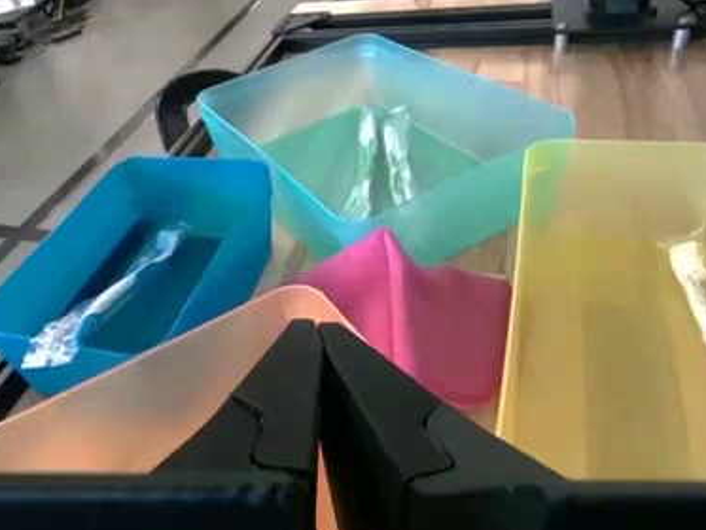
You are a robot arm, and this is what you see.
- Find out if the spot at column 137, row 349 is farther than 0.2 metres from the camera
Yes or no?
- Yes.
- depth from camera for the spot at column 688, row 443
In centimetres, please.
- 34.1 centimetres.
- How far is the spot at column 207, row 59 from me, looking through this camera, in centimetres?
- 316.2 centimetres.
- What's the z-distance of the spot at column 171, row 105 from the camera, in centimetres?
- 71.9 centimetres.
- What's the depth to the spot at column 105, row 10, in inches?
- 160.1 inches.
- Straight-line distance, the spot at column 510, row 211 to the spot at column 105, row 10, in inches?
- 173.0 inches.
